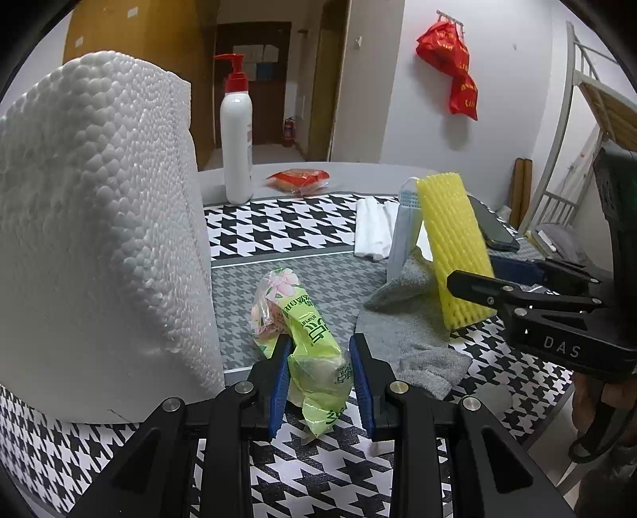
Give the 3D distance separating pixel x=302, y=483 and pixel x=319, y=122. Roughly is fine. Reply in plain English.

distance from pixel x=302, y=483 to pixel x=319, y=122 is roughly 283 centimeters

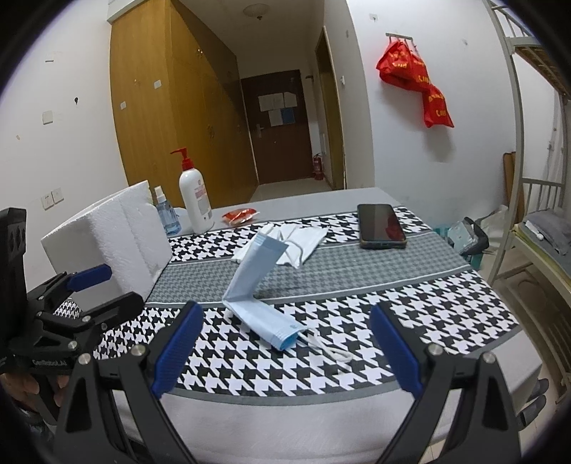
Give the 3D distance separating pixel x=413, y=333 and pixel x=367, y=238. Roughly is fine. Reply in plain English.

distance from pixel x=413, y=333 to pixel x=367, y=238 is roughly 26 centimeters

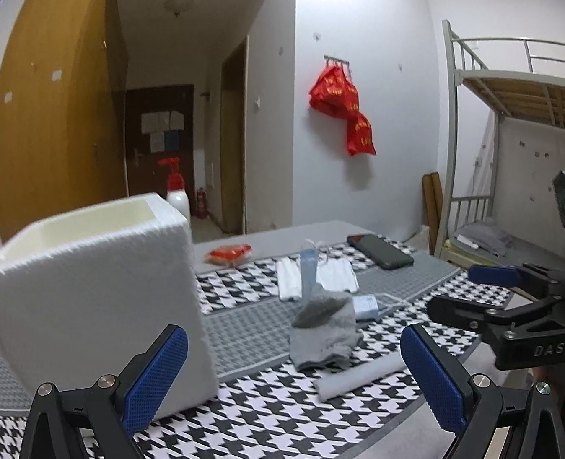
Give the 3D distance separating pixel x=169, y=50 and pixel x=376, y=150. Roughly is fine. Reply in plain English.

distance from pixel x=169, y=50 to pixel x=376, y=150 is roughly 328 centimeters

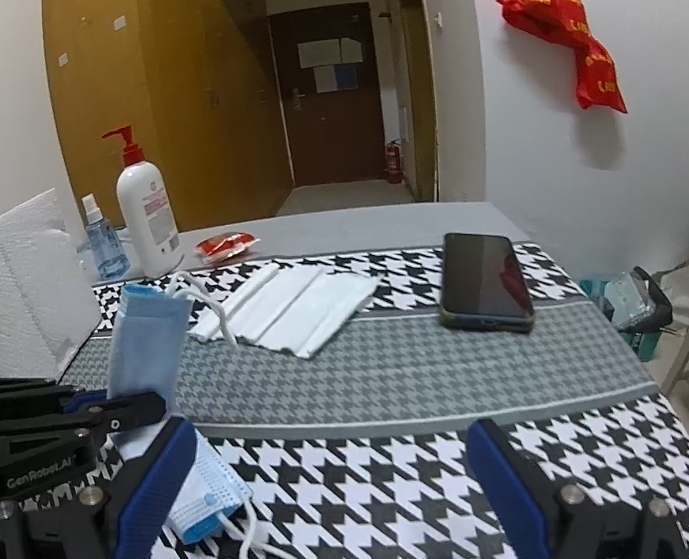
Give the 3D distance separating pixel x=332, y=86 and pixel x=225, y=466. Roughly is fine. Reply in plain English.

distance from pixel x=332, y=86 to pixel x=225, y=466 is roughly 384 centimeters

